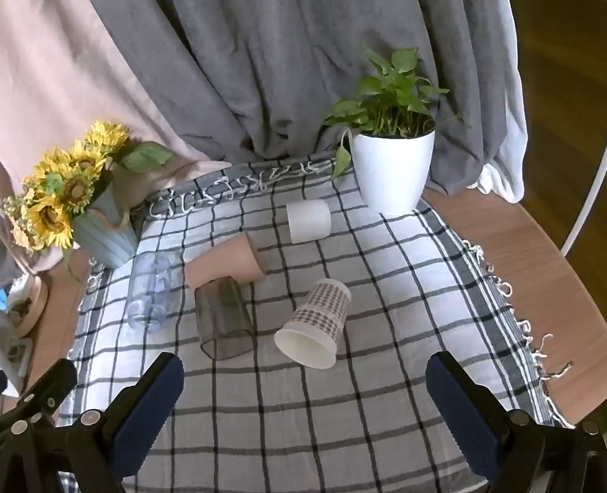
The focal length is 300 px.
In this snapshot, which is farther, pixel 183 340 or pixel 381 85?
pixel 183 340

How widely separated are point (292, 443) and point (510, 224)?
511mm

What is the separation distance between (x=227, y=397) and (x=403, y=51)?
560 mm

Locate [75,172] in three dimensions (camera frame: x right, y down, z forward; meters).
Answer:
(-0.363, -0.127, 0.361)

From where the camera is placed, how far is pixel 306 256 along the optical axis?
0.471 metres

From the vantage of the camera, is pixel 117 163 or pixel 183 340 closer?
pixel 183 340

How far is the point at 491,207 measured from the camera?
0.494 meters

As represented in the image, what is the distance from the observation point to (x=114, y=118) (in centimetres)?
45.5

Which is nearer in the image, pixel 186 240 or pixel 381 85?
pixel 381 85

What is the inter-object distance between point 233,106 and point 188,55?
0.459 feet

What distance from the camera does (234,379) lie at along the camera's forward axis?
342 mm

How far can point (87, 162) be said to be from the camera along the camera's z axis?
392 mm

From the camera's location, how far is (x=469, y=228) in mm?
464

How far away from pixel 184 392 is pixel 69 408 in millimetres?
243

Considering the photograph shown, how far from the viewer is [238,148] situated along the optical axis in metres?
0.578

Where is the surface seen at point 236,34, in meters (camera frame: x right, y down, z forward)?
(-0.117, -0.376, 0.416)

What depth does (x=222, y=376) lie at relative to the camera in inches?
13.66
